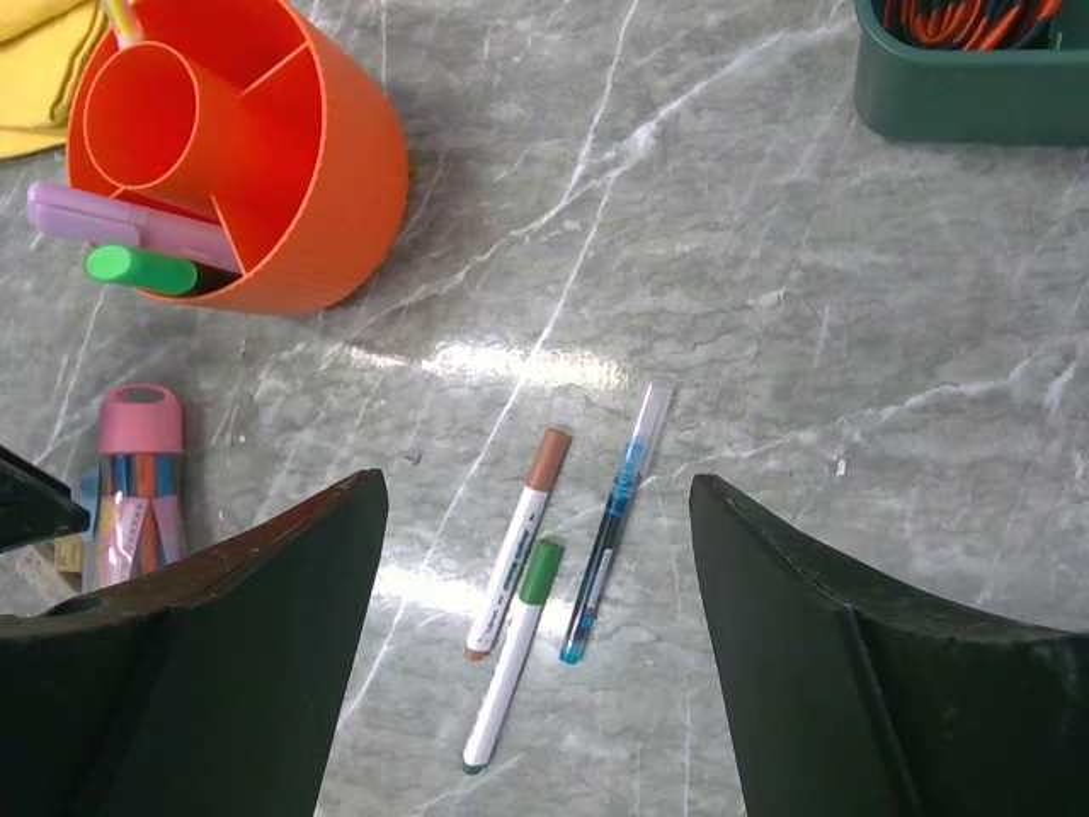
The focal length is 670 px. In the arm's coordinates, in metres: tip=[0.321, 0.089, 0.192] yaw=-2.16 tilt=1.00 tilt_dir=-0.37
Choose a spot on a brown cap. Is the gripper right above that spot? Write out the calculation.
Brown cap: pixel (553, 446)
Spot straight below the gripper: (669, 476)
Gap right in the image ≈ -0.055 m
Gap up in the image ≈ 0.014 m
Image right, in the arm's axes = (cos(yaw), sin(yaw)) = (cos(-2.16), sin(-2.16)) = (-0.556, -0.831)
Image up, in the arm's axes = (-sin(yaw), cos(yaw)) = (0.831, -0.556)
Move = gap right * image right + gap up * image up = -0.055 * (-0.556, -0.831) + 0.014 * (0.831, -0.556) = (0.042, 0.038) m
New position = tip + move = (0.321, 0.089) + (0.042, 0.038) = (0.363, 0.127) m
Distance to move = sqrt(0.042^2 + 0.038^2) = 0.057 m
Lined up (within 0.02 m)? 0.057 >= 0.02, so no
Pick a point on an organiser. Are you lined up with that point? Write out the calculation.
Organiser: pixel (235, 119)
Spot straight below the gripper: (669, 476)
Gap right in the image ≈ -0.164 m
Gap up in the image ≈ 0.149 m
Image right, in the arm's axes = (cos(yaw), sin(yaw)) = (cos(-2.16), sin(-2.16)) = (-0.556, -0.831)
Image up, in the arm's axes = (-sin(yaw), cos(yaw)) = (0.831, -0.556)
Move = gap right * image right + gap up * image up = -0.164 * (-0.556, -0.831) + 0.149 * (0.831, -0.556) = (0.215, 0.053) m
New position = tip + move = (0.321, 0.089) + (0.215, 0.053) = (0.536, 0.142) m
Distance to move = sqrt(0.215^2 + 0.053^2) = 0.221 m
Lined up (within 0.02 m)? 0.221 >= 0.02, so no
